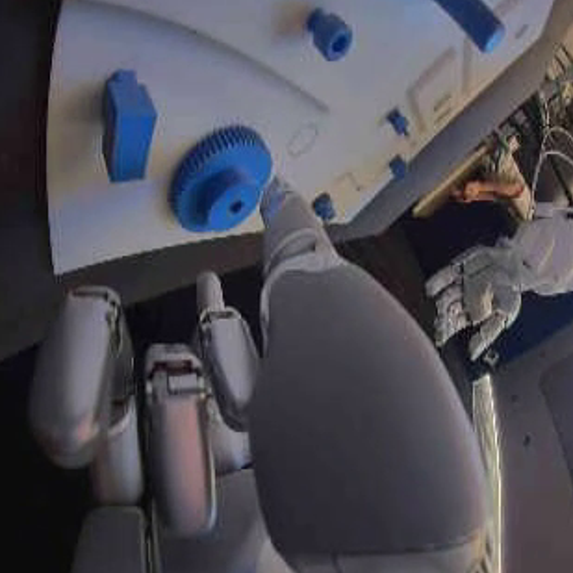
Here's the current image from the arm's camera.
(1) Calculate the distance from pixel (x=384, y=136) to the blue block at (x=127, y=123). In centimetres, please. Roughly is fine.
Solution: approximately 24 cm
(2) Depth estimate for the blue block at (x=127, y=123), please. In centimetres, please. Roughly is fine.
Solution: approximately 6 cm
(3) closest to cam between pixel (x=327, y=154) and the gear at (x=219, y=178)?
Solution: the gear at (x=219, y=178)
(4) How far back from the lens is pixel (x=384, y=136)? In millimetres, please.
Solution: approximately 228 mm
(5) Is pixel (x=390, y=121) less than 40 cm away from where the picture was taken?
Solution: yes
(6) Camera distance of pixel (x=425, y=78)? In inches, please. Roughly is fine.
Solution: approximately 7 in
